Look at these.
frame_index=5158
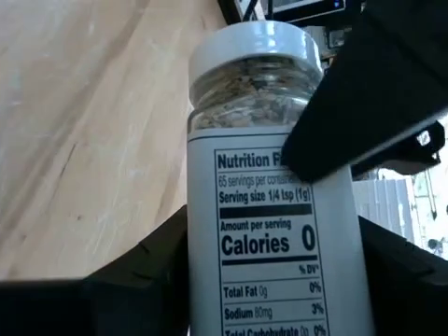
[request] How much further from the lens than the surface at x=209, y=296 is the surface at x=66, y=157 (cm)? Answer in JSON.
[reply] {"estimate_cm": 10.1}
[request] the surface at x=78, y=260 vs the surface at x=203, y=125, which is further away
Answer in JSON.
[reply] {"estimate": "surface at x=78, y=260"}
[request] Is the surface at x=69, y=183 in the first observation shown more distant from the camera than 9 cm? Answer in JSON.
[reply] {"estimate": true}
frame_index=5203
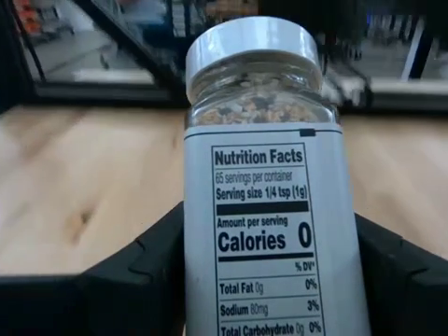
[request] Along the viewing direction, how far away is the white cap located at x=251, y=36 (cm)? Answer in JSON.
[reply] {"estimate_cm": 8.2}
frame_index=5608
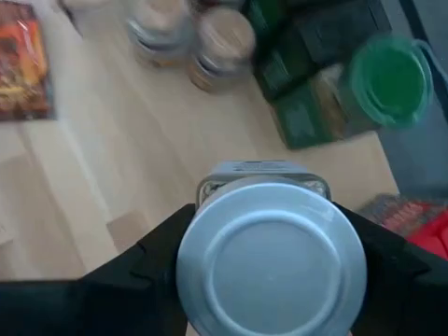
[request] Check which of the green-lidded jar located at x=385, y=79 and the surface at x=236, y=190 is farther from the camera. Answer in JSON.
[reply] {"estimate": "green-lidded jar located at x=385, y=79"}
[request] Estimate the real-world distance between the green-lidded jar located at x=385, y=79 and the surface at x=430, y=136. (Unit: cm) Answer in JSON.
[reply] {"estimate_cm": 148.5}
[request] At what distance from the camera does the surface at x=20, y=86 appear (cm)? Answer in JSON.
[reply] {"estimate_cm": 34.0}
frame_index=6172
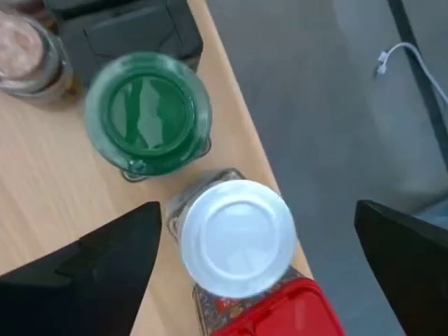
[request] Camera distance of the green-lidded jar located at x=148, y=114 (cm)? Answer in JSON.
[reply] {"estimate_cm": 10.7}
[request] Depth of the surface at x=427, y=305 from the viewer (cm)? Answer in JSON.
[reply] {"estimate_cm": 7.4}
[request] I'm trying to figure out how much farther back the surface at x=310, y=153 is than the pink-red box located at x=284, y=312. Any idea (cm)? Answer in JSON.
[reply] {"estimate_cm": 107.8}
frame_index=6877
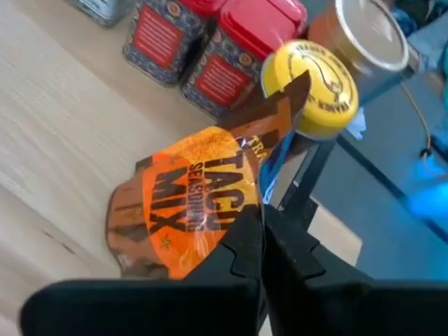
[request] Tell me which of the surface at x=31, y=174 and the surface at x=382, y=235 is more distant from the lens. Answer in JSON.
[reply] {"estimate": "surface at x=382, y=235"}
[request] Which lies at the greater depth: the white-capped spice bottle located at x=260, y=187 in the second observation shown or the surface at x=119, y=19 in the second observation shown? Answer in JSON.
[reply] {"estimate": "surface at x=119, y=19 in the second observation shown"}
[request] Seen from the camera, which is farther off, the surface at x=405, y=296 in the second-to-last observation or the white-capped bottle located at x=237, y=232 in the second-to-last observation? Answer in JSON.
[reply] {"estimate": "white-capped bottle located at x=237, y=232 in the second-to-last observation"}
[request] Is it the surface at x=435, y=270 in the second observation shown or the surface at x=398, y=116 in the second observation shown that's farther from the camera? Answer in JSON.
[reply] {"estimate": "surface at x=398, y=116 in the second observation shown"}
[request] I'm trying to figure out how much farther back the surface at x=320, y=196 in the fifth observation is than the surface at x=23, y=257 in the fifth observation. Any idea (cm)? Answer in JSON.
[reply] {"estimate_cm": 126.8}
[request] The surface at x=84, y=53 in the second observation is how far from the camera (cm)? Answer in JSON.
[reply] {"estimate_cm": 316.8}
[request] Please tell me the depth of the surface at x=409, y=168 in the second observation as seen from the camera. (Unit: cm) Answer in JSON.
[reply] {"estimate_cm": 28.1}
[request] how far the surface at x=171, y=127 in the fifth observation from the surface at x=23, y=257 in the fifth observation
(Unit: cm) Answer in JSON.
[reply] {"estimate_cm": 19.7}
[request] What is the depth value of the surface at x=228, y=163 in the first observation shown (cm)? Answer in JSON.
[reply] {"estimate_cm": 7.3}
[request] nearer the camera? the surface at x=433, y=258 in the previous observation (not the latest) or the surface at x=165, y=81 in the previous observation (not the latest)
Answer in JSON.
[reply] {"estimate": "surface at x=433, y=258 in the previous observation (not the latest)"}
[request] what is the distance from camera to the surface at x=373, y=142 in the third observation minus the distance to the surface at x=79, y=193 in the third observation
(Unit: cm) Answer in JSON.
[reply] {"estimate_cm": -10.0}
